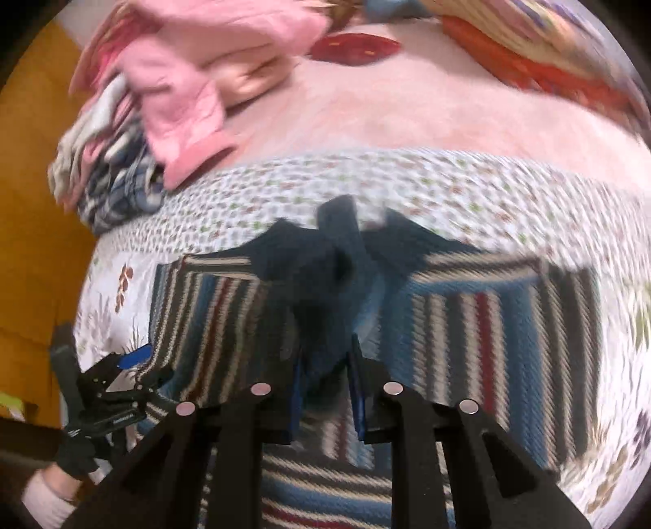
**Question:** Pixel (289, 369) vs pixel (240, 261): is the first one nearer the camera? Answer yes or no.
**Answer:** Yes.

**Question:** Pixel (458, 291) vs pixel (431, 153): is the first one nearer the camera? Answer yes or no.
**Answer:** Yes.

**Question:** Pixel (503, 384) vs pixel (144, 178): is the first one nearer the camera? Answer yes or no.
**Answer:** Yes.

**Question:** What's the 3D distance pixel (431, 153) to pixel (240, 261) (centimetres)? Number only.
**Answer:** 27

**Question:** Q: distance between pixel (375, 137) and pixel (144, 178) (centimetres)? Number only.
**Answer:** 41

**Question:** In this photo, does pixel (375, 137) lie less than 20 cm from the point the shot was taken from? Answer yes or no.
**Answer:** No.

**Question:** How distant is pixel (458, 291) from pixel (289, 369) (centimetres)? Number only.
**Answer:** 17

